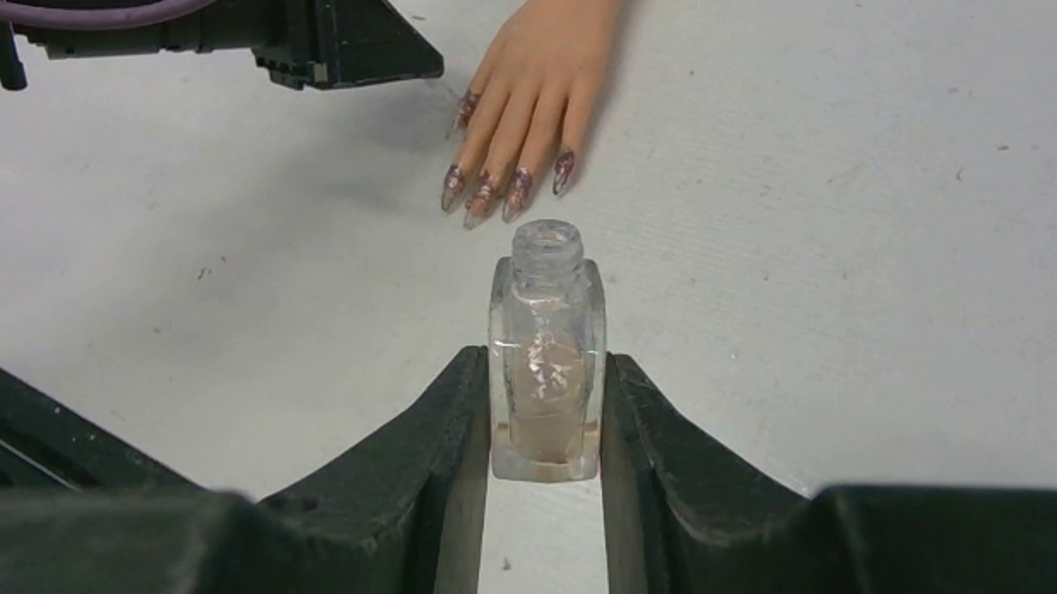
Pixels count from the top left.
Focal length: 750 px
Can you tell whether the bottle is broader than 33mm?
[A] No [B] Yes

[A] No

